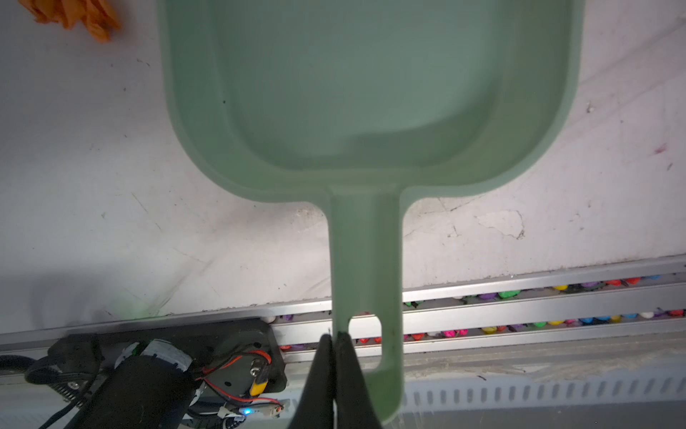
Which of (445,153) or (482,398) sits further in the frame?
(482,398)

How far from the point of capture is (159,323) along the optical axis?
0.184 metres

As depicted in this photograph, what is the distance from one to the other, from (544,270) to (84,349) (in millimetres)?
329

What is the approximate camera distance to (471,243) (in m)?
0.149

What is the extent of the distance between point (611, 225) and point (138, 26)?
0.270m

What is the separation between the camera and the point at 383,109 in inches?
4.48

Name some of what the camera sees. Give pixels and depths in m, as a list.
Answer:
- green dustpan (371, 92): 0.112 m

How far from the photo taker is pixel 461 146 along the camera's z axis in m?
0.112

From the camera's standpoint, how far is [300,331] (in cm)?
18.9

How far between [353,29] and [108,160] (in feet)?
0.507

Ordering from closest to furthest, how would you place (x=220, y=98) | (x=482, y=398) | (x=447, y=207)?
(x=220, y=98), (x=447, y=207), (x=482, y=398)

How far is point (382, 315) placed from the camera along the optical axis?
91mm

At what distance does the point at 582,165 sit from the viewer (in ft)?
0.417

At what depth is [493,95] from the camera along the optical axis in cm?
10.6

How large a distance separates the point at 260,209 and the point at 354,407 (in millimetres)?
112

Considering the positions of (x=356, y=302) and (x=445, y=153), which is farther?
(x=445, y=153)

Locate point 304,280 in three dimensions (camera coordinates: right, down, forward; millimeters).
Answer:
(-23, 44, 167)

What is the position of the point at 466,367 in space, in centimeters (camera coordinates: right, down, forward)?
(10.1, 11.5, 19.0)
